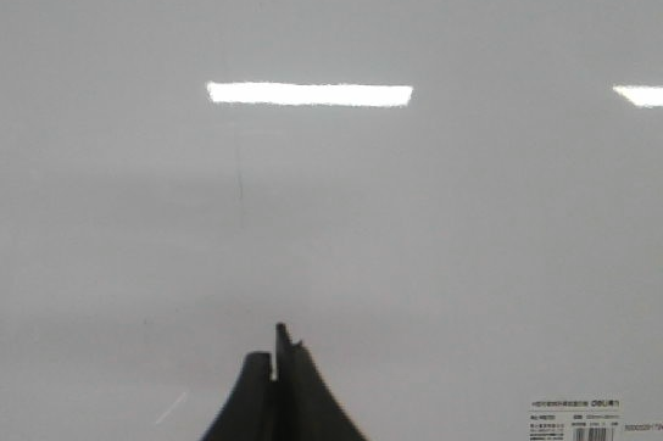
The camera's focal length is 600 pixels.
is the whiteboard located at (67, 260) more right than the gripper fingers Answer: No.
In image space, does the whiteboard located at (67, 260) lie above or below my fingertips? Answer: Above.
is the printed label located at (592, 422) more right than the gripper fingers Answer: Yes.
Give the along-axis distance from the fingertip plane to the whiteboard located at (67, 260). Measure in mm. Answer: 184
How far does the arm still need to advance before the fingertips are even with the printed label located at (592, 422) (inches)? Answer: 7.1
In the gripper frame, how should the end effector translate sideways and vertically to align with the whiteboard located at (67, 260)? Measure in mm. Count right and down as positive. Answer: (-107, 50)
